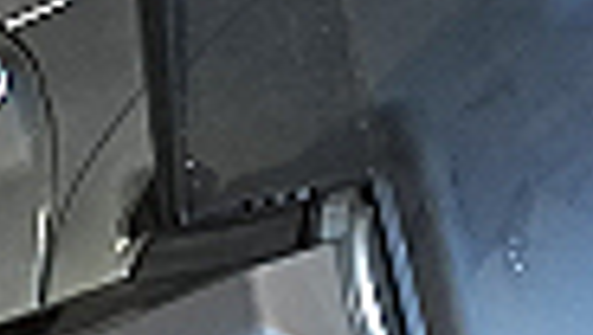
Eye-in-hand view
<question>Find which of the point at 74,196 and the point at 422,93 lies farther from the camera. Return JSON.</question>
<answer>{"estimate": "point at 74,196"}</answer>
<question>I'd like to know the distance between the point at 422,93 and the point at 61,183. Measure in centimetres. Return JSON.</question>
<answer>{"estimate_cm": 33.9}</answer>
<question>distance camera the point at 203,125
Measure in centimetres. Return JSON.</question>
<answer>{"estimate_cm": 51.6}</answer>
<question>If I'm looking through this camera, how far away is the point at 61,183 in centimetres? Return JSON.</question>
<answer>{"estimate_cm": 53.1}</answer>
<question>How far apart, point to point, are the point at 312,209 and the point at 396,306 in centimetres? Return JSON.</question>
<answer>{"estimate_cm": 8.9}</answer>
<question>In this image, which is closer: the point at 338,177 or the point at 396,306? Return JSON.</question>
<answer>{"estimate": "point at 396,306"}</answer>
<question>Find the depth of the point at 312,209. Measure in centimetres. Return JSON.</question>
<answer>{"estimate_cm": 37.4}</answer>
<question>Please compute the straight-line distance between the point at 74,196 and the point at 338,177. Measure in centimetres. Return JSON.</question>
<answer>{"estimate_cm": 24.9}</answer>
